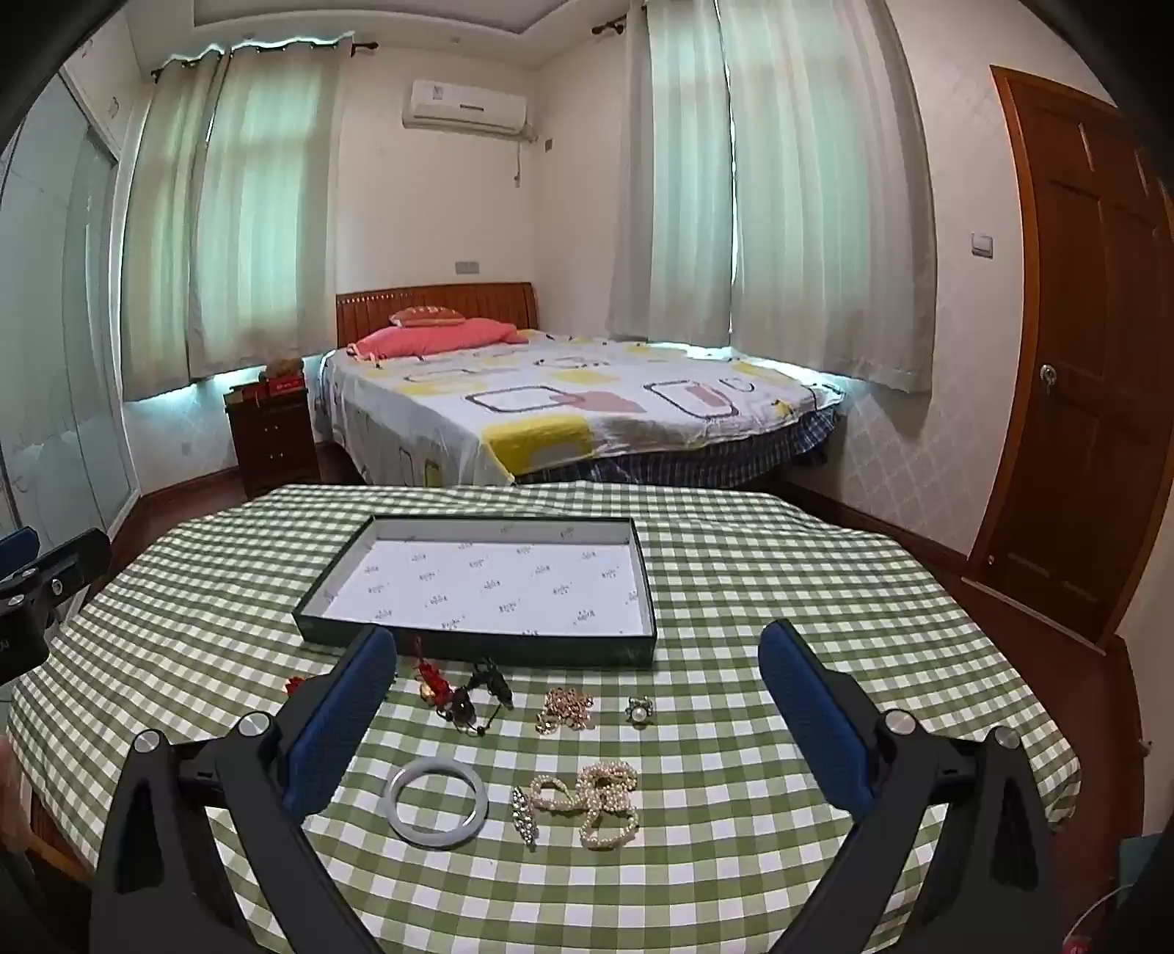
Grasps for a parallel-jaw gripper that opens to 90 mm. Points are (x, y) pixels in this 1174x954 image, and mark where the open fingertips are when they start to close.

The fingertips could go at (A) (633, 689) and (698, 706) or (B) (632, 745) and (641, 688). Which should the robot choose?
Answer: B

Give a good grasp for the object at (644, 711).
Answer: [[605, 704], [671, 725]]

